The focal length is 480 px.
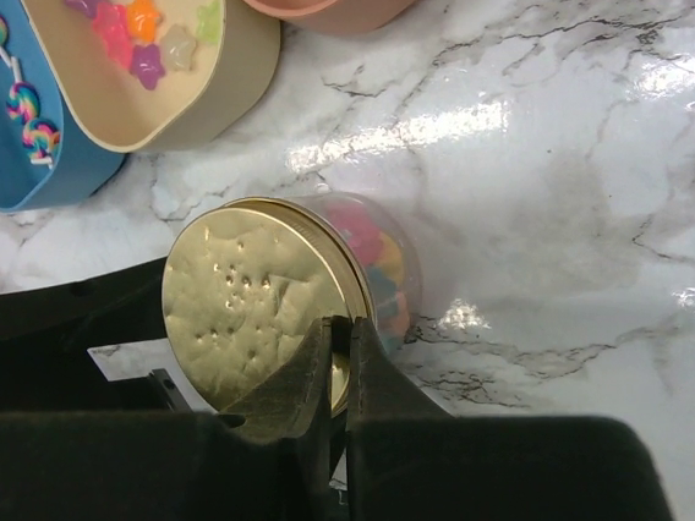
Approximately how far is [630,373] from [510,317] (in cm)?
4.7

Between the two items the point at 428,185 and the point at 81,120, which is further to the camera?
the point at 81,120

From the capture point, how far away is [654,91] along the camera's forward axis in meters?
0.154

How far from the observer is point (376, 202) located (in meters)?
0.207

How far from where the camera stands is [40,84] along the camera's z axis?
292 millimetres

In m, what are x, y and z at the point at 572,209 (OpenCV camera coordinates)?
(0.082, -0.018, 0.172)

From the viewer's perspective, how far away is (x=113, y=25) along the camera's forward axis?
9.70 inches

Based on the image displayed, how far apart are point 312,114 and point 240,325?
4.10 inches

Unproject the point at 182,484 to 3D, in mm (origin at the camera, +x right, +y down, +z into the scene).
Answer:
(-11, 15, 31)

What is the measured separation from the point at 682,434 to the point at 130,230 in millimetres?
287

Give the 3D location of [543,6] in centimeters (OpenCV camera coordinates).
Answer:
(6.8, -8.8, 16.5)

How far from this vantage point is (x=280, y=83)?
22.0cm

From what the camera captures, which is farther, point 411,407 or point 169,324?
point 169,324

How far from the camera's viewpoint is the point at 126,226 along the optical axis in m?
0.286

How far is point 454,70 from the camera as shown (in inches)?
7.20

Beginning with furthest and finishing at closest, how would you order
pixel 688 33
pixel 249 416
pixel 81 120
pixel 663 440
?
1. pixel 81 120
2. pixel 663 440
3. pixel 688 33
4. pixel 249 416

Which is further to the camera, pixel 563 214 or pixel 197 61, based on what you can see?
pixel 197 61

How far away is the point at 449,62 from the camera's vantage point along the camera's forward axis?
183mm

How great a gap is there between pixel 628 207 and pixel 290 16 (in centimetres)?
13.3

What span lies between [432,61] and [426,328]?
0.357ft

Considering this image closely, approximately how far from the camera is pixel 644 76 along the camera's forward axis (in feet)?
0.507

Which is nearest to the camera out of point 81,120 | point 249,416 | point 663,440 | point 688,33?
point 249,416

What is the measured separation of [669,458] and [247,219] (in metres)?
0.174
